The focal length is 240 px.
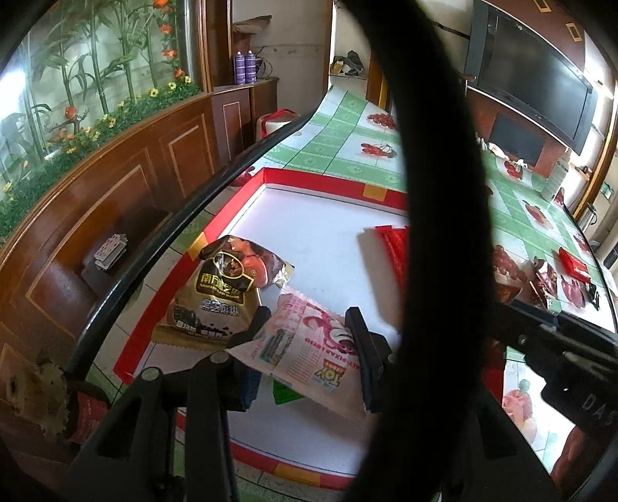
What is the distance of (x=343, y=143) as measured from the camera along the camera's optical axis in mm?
402

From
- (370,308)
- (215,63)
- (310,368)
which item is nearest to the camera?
(310,368)

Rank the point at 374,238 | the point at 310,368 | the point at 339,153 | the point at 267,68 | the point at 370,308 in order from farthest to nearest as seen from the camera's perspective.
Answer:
1. the point at 267,68
2. the point at 339,153
3. the point at 374,238
4. the point at 370,308
5. the point at 310,368

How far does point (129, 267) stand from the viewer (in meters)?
0.191

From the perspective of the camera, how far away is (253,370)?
0.074 m

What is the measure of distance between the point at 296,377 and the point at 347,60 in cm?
156.6

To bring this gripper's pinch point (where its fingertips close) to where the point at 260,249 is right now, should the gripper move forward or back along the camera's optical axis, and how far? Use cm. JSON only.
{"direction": "forward", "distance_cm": 3.6}

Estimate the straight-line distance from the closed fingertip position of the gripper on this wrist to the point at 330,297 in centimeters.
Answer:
5.5

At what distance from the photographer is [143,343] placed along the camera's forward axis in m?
0.135

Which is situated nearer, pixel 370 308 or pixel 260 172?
pixel 370 308

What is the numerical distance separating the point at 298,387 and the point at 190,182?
125.0 cm

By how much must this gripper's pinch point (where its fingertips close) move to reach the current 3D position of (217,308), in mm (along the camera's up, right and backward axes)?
(3, -52, 0)

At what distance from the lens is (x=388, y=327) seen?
0.165 meters

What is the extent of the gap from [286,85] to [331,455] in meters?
1.782

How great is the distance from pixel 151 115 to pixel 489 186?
1164mm

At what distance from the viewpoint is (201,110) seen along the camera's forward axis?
0.959 m

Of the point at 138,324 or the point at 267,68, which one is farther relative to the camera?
the point at 267,68

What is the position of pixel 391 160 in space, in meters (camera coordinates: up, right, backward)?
(0.162, 0.146, -0.367)

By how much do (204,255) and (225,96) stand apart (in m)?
1.281

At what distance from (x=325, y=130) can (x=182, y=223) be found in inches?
13.99

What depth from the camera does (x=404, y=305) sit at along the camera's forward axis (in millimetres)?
178

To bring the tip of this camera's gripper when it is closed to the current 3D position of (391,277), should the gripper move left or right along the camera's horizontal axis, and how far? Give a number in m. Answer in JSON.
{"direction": "right", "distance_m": 0.073}

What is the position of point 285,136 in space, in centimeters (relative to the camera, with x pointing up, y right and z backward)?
(22.0, -3.9, -40.1)

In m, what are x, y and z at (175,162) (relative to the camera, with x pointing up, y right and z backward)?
(0.431, -0.611, -0.932)

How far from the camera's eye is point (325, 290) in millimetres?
186

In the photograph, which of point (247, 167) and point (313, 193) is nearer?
point (313, 193)

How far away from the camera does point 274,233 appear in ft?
0.748
